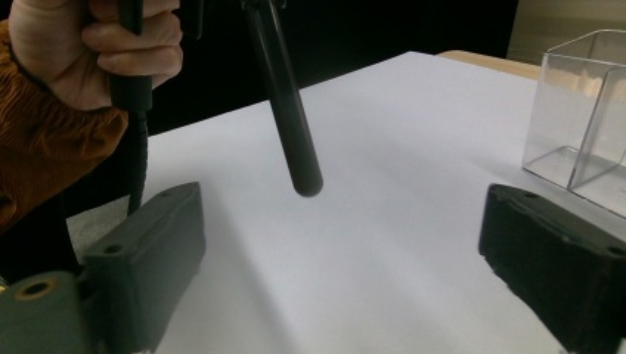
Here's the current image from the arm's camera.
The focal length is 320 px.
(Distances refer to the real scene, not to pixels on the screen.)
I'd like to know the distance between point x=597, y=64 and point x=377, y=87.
31cm
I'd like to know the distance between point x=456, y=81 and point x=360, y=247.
32cm
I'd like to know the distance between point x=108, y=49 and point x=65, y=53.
3cm
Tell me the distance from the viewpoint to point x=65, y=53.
18cm
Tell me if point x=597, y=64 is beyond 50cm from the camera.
no
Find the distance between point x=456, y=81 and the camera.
44cm
